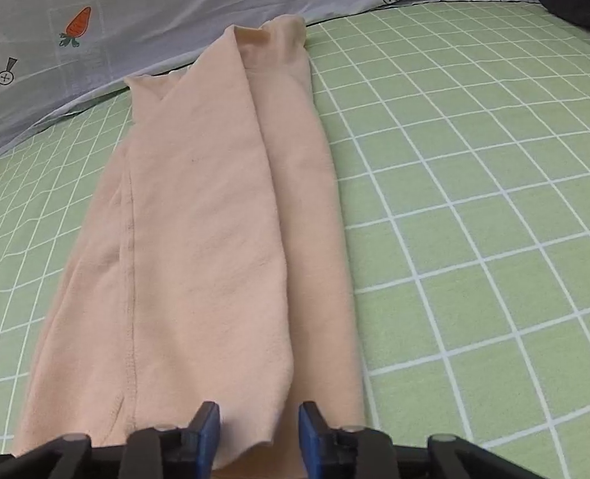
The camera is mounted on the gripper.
between the spot at (469, 252) and the spot at (565, 102) which is further from camera
The spot at (565, 102)
Say which is more distant from the camera: the spot at (309, 123) or the spot at (362, 297).
The spot at (309, 123)
Please verify whether the lens is less than 480 millimeters from the spot at (205, 144). (Y/N)
Y
